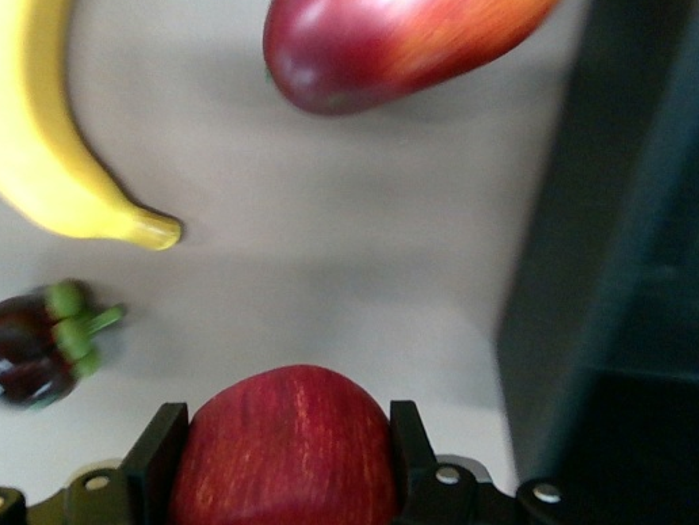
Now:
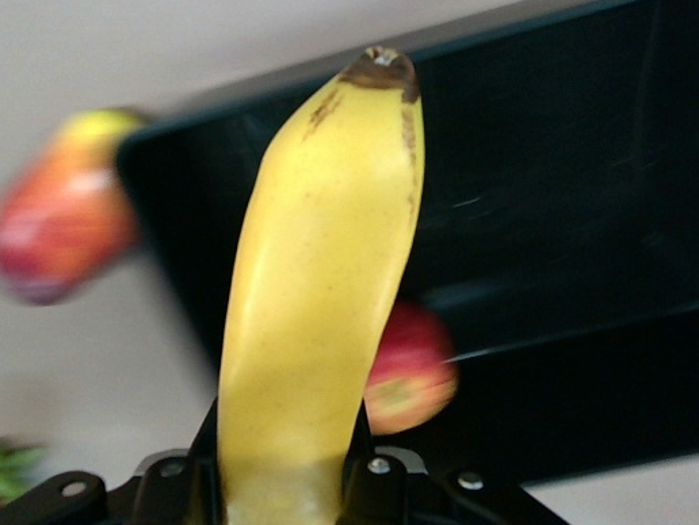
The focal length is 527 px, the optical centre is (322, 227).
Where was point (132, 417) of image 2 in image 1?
[269, 319]
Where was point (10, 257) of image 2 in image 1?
[345, 8]
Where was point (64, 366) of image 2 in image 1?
[222, 222]
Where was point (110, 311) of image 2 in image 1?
[330, 168]
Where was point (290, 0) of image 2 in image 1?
out of view
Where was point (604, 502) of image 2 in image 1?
out of view
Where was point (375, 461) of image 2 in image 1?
on the gripper
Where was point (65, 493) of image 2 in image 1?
on the gripper
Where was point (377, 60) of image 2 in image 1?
moved
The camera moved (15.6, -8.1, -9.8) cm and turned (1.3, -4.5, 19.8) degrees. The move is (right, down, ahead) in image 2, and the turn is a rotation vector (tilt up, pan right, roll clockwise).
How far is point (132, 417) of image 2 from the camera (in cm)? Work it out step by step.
Match in image 1: (269, 319)
Lens distortion: small
Corrected for the turn = (269, 319) rotated by (-1.3, 4.5, -19.8) degrees = (346, 336)
Shift in x = 346 - 132 = 214 px
Pixels from centre = 346 - 322 = 24 px
Depth = (focal length * move right - pixels from centre * move ahead) / shift = (527 * 15.6 - 24 * (-9.8)) / 214 = (8221.2 - (-235.2)) / 214 = 8456.4 / 214 = 39.5 cm
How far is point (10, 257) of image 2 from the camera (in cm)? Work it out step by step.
Match in image 1: (345, 8)
Lens distortion: small
Corrected for the turn = (345, 8) rotated by (-1.3, 4.5, -19.8) degrees = (312, 20)
Shift in x = 312 - 10 = 302 px
Pixels from centre = 312 - 322 = -10 px
Depth = (focal length * move right - pixels from centre * move ahead) / shift = (527 * 15.6 - (-10) * (-9.8)) / 302 = (8221.2 - 98) / 302 = 8123.2 / 302 = 26.9 cm
